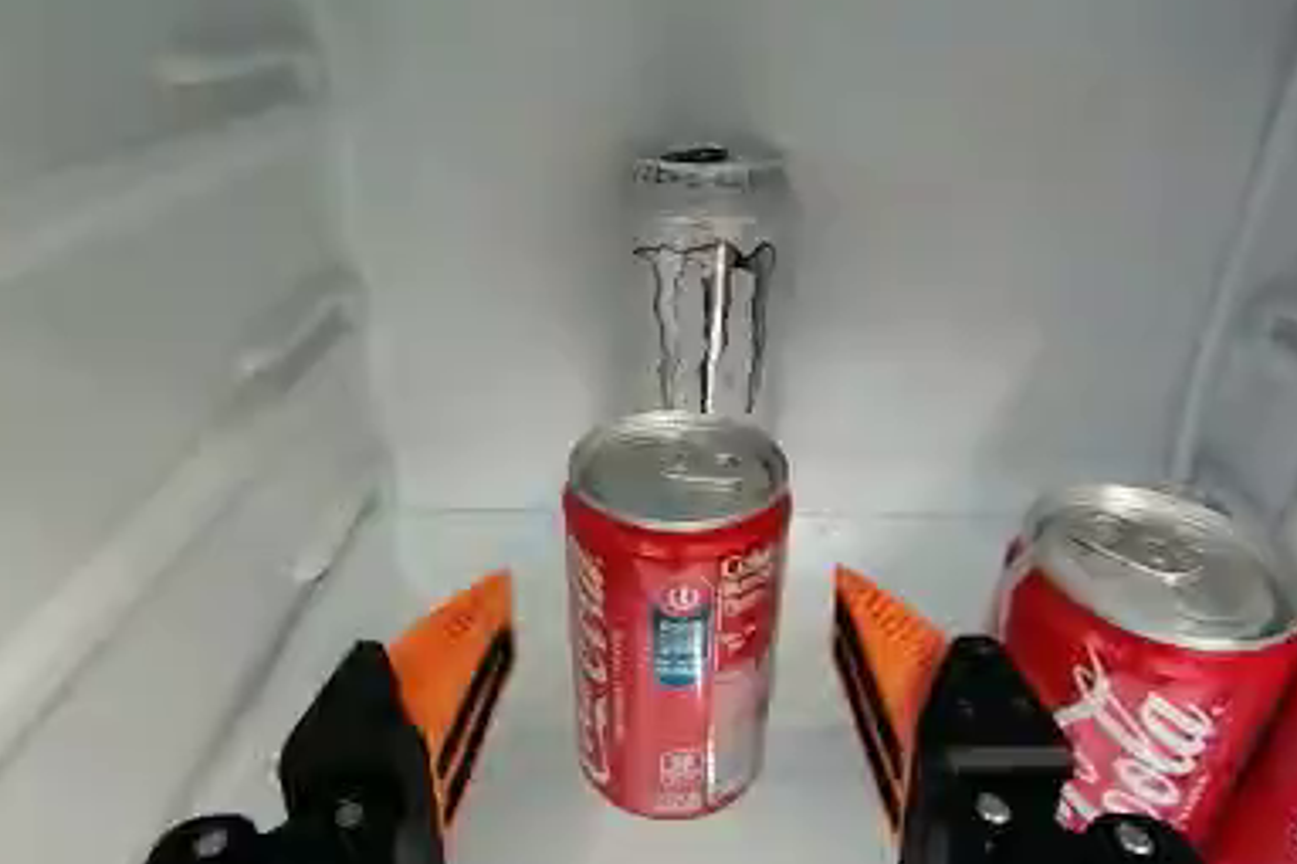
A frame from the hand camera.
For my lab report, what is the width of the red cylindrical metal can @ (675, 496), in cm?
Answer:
roughly 5.1cm
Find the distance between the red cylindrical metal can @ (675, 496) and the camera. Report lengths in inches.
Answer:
It's 7.4in away.
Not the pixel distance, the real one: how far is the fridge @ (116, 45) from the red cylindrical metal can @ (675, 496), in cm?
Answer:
Estimated: 17.5cm.
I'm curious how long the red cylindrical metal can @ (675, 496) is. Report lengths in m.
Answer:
Probably 0.109m.
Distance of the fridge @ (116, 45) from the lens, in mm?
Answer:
Approximately 195mm.
